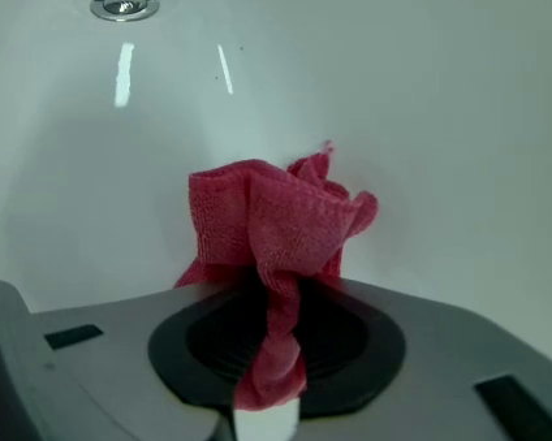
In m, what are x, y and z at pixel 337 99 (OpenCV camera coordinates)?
(0.053, -0.102, 0.142)

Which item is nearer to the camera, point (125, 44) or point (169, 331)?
point (169, 331)

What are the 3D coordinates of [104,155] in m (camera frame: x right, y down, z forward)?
(-0.126, -0.041, 0.113)

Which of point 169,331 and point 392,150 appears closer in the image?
point 169,331

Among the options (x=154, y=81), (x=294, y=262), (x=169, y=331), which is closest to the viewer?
(x=169, y=331)

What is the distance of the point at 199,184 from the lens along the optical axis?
8.5 centimetres

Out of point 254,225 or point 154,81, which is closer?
point 254,225

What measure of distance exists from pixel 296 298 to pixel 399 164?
0.445ft

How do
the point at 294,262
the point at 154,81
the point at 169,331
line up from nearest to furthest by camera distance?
the point at 169,331, the point at 294,262, the point at 154,81

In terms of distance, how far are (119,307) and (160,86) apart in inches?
6.08

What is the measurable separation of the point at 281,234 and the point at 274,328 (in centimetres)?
6.0

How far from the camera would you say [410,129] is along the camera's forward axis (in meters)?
0.13

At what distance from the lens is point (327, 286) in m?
0.09

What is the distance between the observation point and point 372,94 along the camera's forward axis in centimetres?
13.4

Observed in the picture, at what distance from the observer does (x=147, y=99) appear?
11.7 centimetres

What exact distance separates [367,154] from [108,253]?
224mm

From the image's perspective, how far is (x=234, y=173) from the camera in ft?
0.27

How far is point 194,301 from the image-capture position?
7.3 centimetres

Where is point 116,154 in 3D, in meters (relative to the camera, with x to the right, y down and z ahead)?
(-0.118, -0.043, 0.116)

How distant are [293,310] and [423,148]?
0.16 metres

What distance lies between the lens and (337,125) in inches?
5.86

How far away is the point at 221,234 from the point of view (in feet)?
0.31

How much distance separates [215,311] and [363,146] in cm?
15.7
